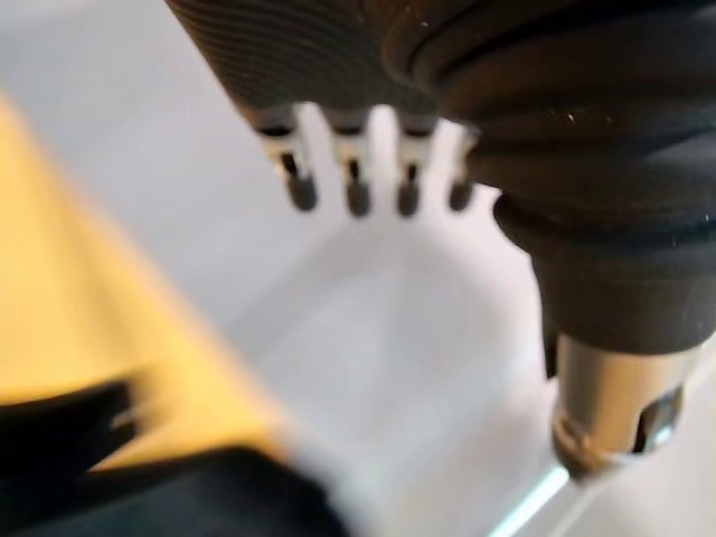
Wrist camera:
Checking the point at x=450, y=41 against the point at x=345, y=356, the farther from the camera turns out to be the point at x=345, y=356.
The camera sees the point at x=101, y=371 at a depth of 13.6 cm.
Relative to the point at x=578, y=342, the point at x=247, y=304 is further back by 40.7 cm.
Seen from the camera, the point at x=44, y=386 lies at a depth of 11.8 cm.
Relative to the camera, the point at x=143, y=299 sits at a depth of 17.4 cm.
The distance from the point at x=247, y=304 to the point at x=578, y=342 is 47.5 cm.
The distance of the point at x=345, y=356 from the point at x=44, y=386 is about 43.0 cm.
